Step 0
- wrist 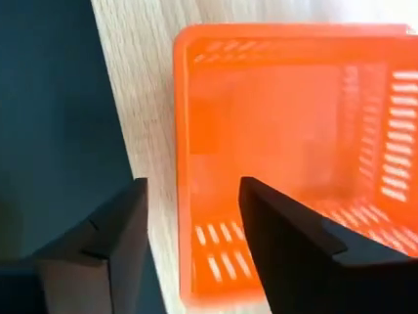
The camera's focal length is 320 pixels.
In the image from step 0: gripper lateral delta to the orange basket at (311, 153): Right: 7.8 centimeters.
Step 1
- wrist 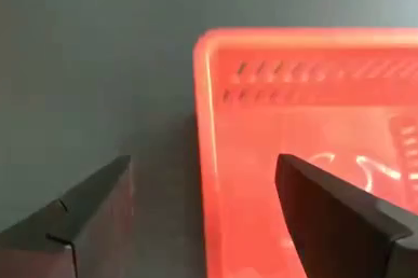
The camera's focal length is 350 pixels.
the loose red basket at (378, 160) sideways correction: Right: 8.4 centimeters.
